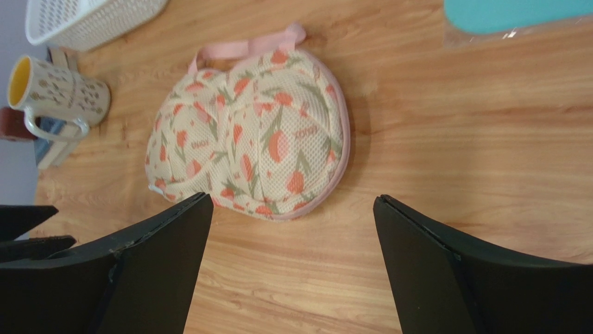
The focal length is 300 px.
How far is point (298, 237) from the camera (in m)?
0.31
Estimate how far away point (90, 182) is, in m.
0.55
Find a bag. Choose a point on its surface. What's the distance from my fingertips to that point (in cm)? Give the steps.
Where the fingertips would meet: pixel (291, 200), depth ≈ 14.9 cm
Bag: pixel (250, 139), depth ≈ 29.5 cm
Ahead = object depth - fingertip depth = 29.5 - 14.9 = 14.6 cm
Right of the fingertips ≈ -4.1 cm
Down from the fingertips ≈ -4.3 cm
Straight-line distance = √(ahead² + right² + down²) = √(14.6² + (-4.1)² + (-4.3)²) = 15.8 cm
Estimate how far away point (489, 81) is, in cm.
24.2
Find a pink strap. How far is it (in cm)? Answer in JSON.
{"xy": [250, 48], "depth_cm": 37.8}
